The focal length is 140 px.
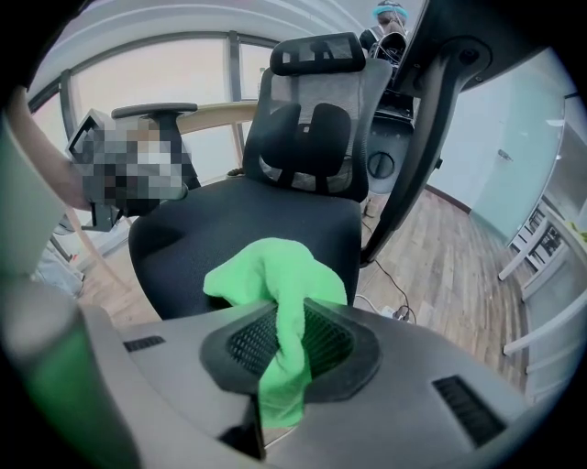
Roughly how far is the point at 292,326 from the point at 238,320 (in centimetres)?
4.7

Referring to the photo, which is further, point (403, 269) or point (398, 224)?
point (403, 269)

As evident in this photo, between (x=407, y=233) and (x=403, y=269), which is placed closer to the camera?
(x=403, y=269)

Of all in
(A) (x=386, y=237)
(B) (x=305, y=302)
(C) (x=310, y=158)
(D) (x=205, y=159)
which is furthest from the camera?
(D) (x=205, y=159)

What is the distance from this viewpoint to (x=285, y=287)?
4.09 inches

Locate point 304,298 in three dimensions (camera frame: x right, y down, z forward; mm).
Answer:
(10, 49, 104)

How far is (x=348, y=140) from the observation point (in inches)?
13.23

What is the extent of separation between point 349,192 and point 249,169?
39.2cm

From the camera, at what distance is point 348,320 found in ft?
0.242

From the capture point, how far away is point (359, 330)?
6.4cm

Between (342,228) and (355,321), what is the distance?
0.214 meters

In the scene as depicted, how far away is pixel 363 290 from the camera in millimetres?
618

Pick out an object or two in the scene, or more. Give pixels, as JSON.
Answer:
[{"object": "seat", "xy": [249, 215]}, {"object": "cloth", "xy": [276, 276]}]

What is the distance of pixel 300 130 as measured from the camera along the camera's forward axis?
38.6 cm

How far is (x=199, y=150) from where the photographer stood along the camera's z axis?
1.073 meters

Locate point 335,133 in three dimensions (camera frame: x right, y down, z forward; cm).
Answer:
(12.7, -30.9, 34.5)

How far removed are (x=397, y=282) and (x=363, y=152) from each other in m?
0.680

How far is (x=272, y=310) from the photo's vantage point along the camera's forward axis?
0.095 meters
